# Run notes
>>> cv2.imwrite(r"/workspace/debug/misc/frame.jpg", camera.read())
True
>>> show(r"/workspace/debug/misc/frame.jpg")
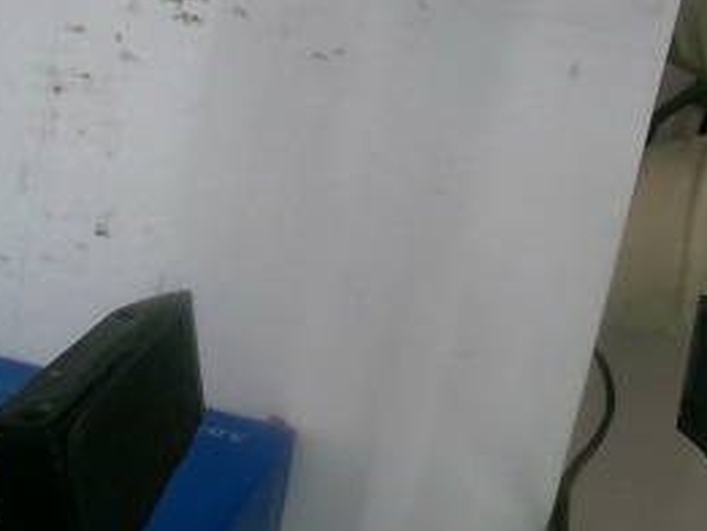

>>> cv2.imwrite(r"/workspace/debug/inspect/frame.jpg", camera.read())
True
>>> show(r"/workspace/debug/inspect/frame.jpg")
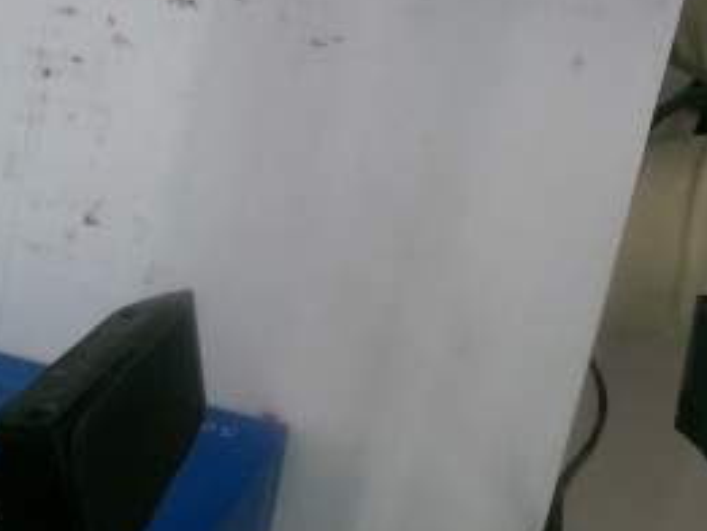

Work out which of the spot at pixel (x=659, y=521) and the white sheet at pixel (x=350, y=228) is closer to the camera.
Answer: The white sheet at pixel (x=350, y=228).
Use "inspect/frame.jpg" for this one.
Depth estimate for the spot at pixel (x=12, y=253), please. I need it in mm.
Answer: 313 mm.
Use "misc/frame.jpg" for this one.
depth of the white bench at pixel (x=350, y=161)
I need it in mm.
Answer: 296 mm.
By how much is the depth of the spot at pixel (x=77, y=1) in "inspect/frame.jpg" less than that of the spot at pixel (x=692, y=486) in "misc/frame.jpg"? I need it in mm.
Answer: 668 mm.
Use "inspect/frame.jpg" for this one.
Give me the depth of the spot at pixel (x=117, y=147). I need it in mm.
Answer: 303 mm.
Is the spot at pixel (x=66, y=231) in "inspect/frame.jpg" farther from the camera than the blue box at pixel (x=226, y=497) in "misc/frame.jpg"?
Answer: Yes.
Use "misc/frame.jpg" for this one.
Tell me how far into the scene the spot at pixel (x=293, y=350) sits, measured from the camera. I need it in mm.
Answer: 307 mm.
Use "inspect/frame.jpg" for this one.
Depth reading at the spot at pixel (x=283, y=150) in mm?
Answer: 293 mm.
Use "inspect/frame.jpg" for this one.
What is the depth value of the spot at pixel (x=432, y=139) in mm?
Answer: 285 mm.
